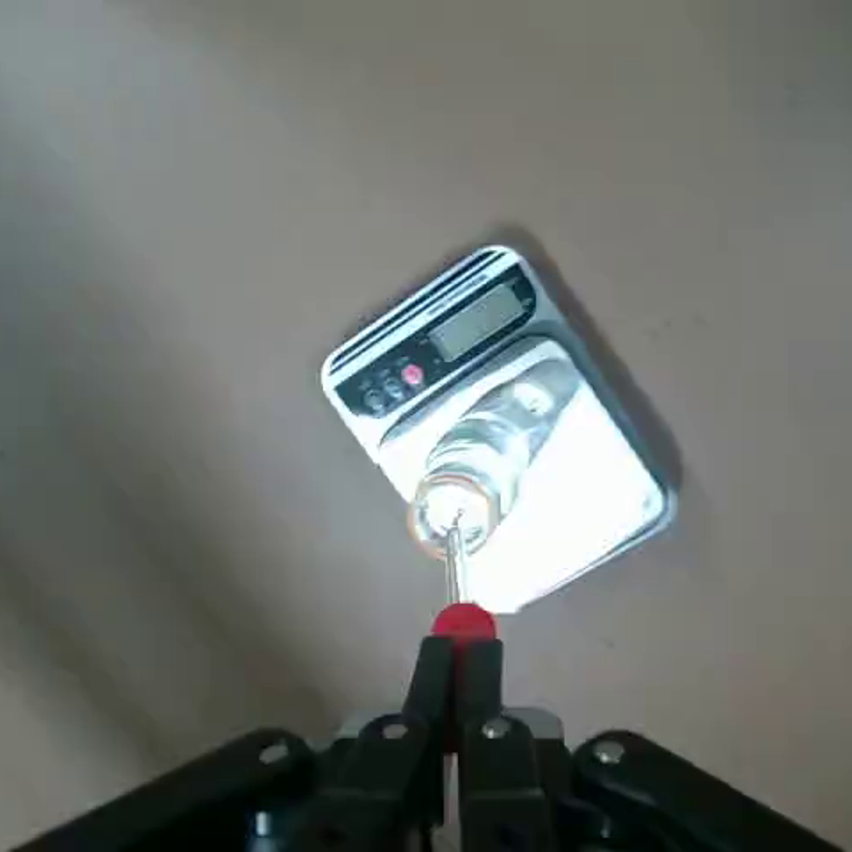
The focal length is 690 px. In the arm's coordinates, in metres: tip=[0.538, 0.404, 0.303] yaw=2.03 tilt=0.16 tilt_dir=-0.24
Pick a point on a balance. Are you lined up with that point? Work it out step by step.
Balance: at (471, 391)
Going straight down, the gripper lands at: (535, 419)
Gap right in the picture ≈ -0.040 m
Gap up in the picture ≈ 0.013 m
Picture right, in the arm's axes = (cos(yaw), sin(yaw)) = (cos(2.03), sin(2.03)) = (-0.443, 0.896)
Picture up, in the arm's axes = (-sin(yaw), cos(yaw)) = (-0.896, -0.443)
Move = gap right · picture right + gap up · picture up = -0.040 · (-0.443, 0.896) + 0.013 · (-0.896, -0.443) = (0.006, -0.042) m
Target = tip + move = (0.538, 0.404) + (0.006, -0.042) = (0.544, 0.362) m
Length of the move = √(0.006² + (-0.042)²) = 0.042 m
Lined up (within 0.02 m)? 0.042 ≥ 0.02, so no
